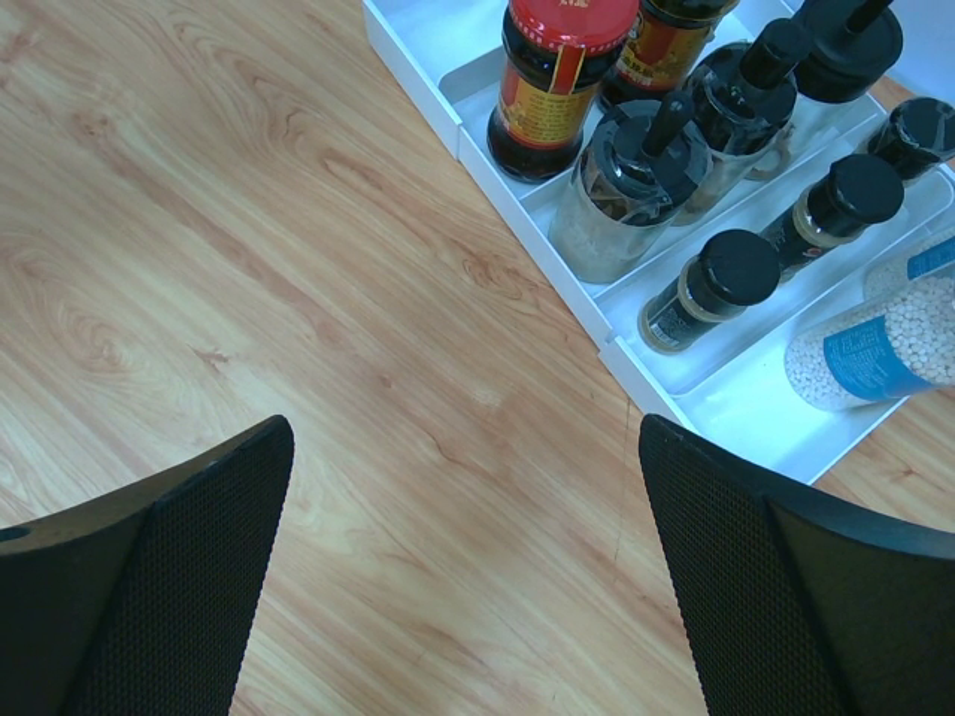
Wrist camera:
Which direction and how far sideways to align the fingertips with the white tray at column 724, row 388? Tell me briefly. Probably 0.169 metres to the right.
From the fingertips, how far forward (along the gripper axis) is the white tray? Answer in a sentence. The white tray is 0.151 metres ahead.
